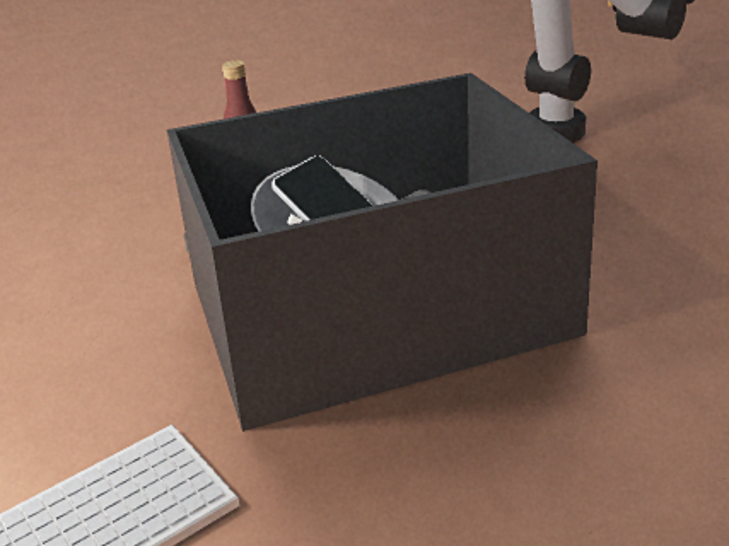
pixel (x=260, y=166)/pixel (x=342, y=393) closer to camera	pixel (x=342, y=393)
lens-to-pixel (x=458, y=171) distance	1.197 m
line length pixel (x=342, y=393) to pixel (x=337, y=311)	0.103 m
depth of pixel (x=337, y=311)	0.881 m
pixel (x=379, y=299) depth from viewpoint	0.891 m
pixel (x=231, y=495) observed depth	0.825 m
